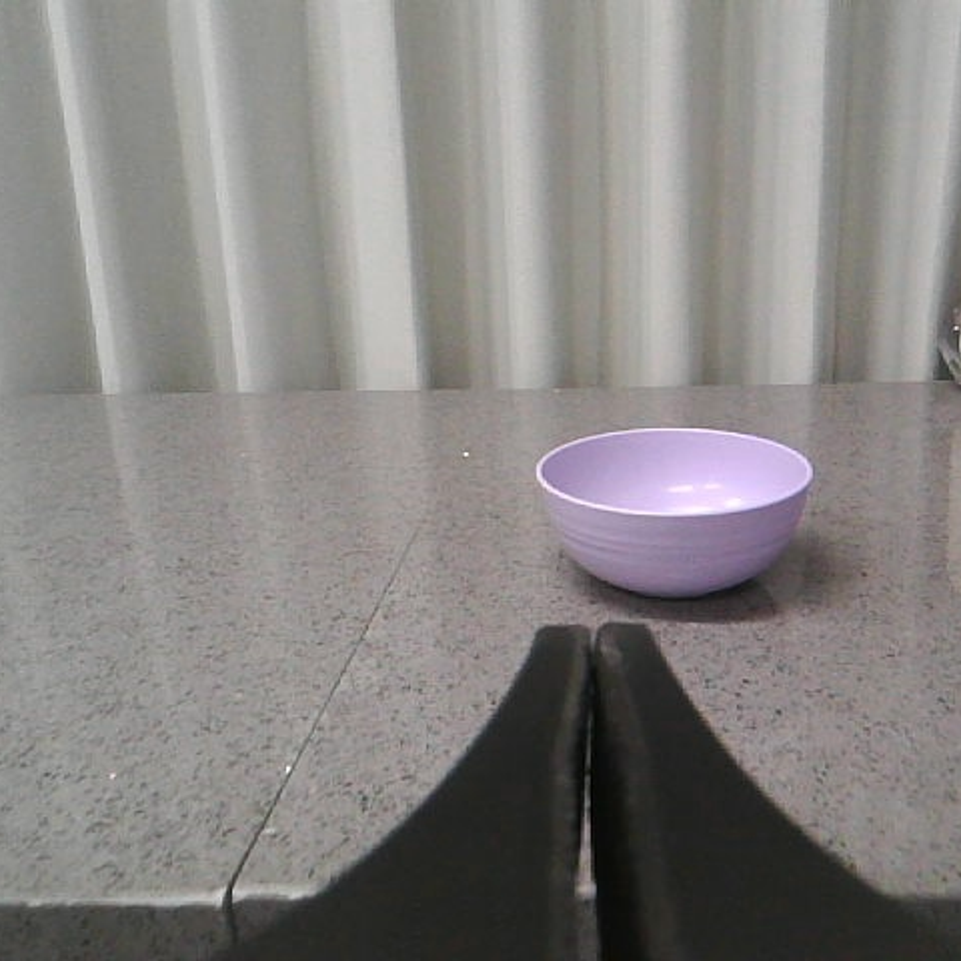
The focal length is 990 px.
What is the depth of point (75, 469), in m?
0.704
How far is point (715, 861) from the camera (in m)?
0.071
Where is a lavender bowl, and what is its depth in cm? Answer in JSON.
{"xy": [697, 485], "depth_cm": 53.9}
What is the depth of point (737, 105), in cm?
86.8
